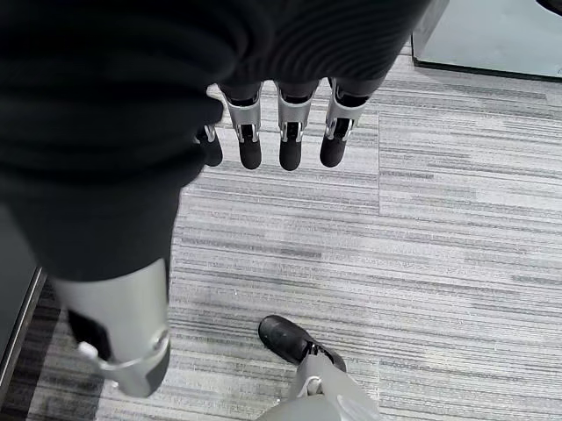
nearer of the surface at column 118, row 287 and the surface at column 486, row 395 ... The surface at column 118, row 287
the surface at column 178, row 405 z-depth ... 52.6 centimetres
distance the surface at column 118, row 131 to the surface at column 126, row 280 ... 3.4 centimetres
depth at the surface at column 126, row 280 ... 6.5 centimetres
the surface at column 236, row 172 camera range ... 68.7 centimetres
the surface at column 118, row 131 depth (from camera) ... 5.0 centimetres
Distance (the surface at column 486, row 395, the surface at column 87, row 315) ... 71.0 centimetres
